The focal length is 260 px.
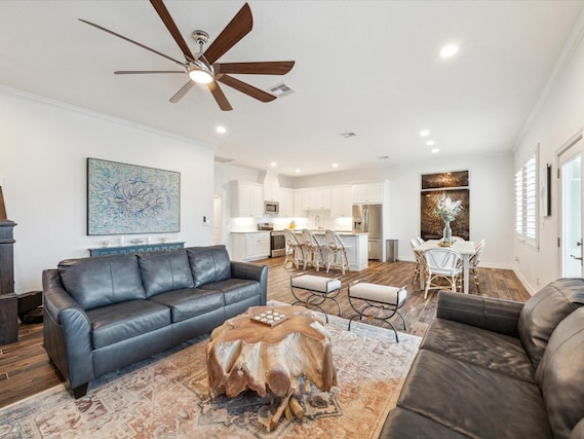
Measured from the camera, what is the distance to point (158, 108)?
3.95 m

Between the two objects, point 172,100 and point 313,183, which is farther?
point 313,183

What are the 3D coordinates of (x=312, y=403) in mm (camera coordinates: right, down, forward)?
(140, 1270, 1792)

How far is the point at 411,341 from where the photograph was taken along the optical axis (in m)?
2.71

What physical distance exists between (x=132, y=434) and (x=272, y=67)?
282 cm

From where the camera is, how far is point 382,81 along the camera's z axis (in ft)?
10.5

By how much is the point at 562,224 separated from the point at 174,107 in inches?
205

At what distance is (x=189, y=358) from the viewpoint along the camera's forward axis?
2394 mm

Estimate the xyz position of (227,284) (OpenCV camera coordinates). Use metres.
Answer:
(-0.80, 0.80, 3.17)

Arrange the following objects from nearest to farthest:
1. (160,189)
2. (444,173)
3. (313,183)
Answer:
1. (160,189)
2. (444,173)
3. (313,183)

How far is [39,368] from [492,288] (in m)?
6.38

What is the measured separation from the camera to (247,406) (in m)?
1.76

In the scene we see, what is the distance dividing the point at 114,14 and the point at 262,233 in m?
6.65

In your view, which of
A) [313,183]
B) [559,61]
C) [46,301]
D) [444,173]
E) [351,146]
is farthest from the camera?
[313,183]

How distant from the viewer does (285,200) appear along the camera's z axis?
994 centimetres

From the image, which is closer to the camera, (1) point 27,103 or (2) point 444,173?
(1) point 27,103

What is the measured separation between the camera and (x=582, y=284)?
154 cm

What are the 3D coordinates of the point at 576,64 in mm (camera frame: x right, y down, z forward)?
(2696, -1471, 2520)

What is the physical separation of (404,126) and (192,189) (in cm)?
439

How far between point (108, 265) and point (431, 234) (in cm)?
764

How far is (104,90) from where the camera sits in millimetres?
3398

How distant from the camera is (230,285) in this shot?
312 centimetres

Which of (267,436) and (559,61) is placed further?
(559,61)
